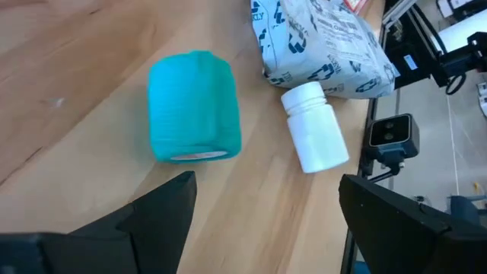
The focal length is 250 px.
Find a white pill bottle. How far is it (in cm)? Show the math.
Location: (316, 135)
Edge pixels: (300, 85), (327, 168)
Span in the image = sqrt((327 - 300)^2 + (168 - 85)^2) = 87 px
Physical span ≈ 7.2 cm
Distance from the camera = focal length * physical span / span in the image = 250 * 7.2 / 87 = 20.7 cm
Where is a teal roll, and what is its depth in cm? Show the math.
Location: (192, 93)
Edge pixels: (148, 110), (237, 102)
Span in the image = sqrt((237 - 148)^2 + (110 - 102)^2) = 89 px
Physical span ≈ 4.8 cm
Distance from the camera = focal length * physical span / span in the image = 250 * 4.8 / 89 = 13.5 cm
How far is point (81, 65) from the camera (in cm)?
13.4
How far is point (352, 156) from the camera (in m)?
0.29
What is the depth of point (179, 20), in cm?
18.1
